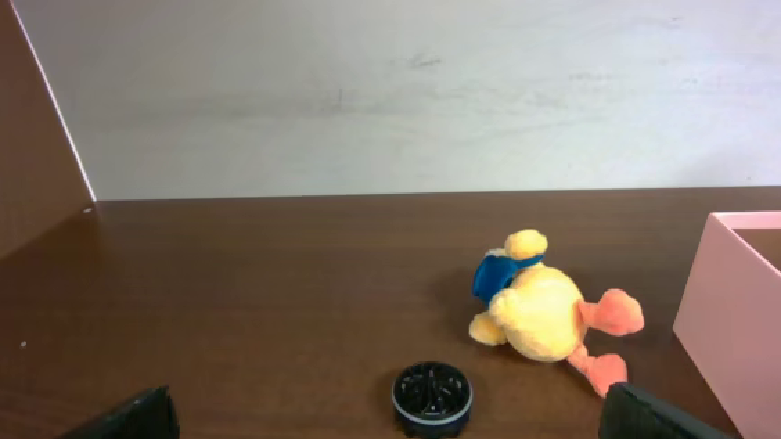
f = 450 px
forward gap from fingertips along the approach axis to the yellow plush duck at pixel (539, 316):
0.183 metres
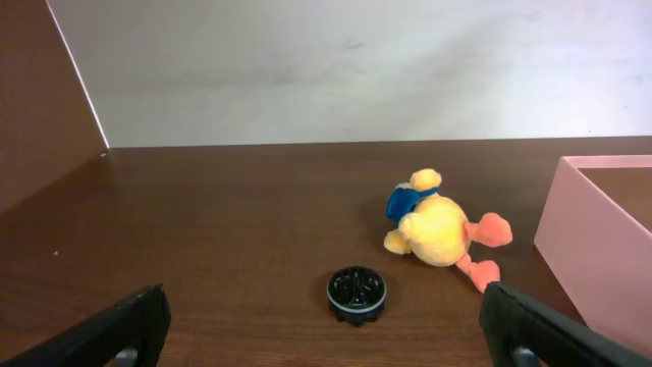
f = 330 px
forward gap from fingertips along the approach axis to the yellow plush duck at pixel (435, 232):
0.183 metres
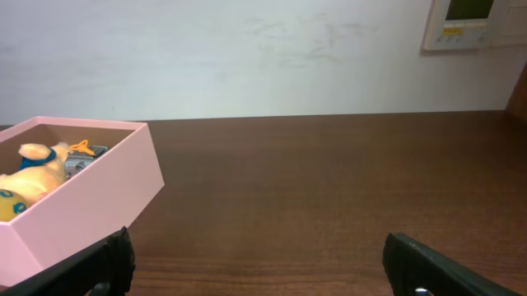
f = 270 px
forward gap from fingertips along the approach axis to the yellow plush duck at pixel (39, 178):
0.211 metres
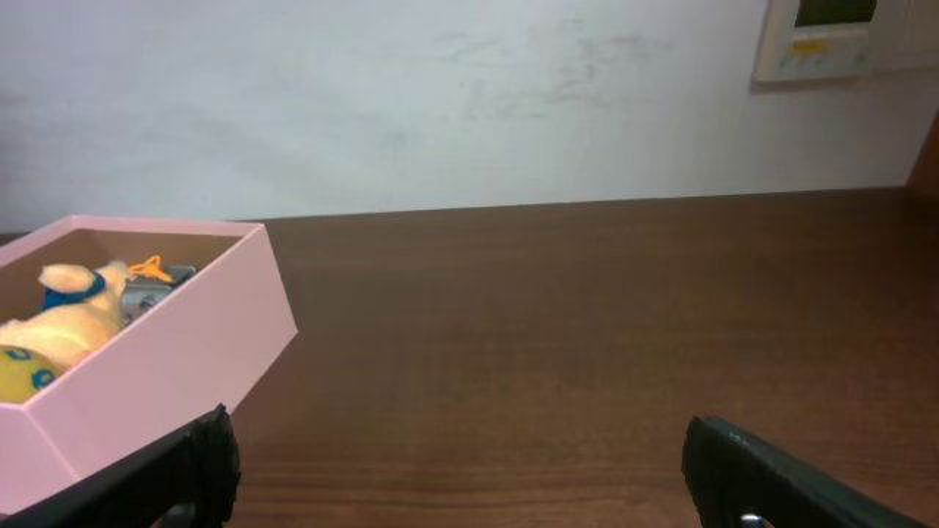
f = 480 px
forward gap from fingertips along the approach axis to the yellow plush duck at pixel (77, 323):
0.212 metres
